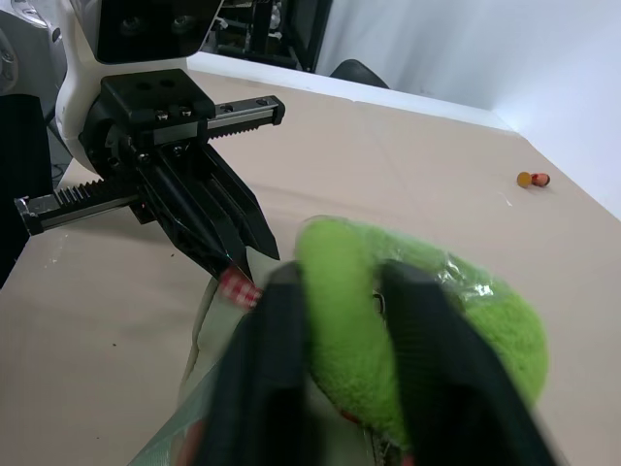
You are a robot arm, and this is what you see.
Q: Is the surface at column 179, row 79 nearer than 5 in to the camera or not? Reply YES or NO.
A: NO.
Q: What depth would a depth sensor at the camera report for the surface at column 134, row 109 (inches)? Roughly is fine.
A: 6 in.
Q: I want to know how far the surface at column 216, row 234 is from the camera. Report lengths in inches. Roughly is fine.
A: 5 in.
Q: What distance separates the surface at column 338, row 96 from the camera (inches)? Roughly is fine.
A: 28 in.
